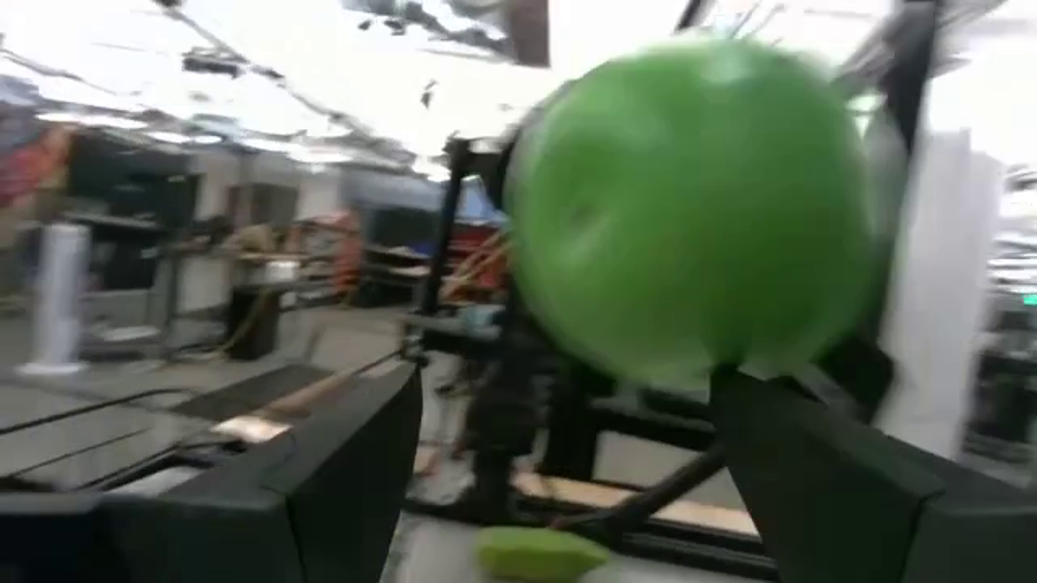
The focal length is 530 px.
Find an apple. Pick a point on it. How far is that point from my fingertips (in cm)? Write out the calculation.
Where the fingertips would meet: pixel (572, 388), depth: about 11.0 cm
Apple: pixel (697, 211), depth: about 9.5 cm
Ahead = object depth - fingertip depth = 9.5 - 11.0 = -1.5 cm
Right of the fingertips: about 2.1 cm
Down from the fingertips: about -3.4 cm
Straight-line distance = sqrt(ahead^2 + right^2 + down^2) = sqrt((-1.5)^2 + 2.1^2 + (-3.4)^2) = 4.3 cm
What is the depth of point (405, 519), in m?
0.57
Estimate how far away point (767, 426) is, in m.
0.09
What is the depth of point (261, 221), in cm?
447.6
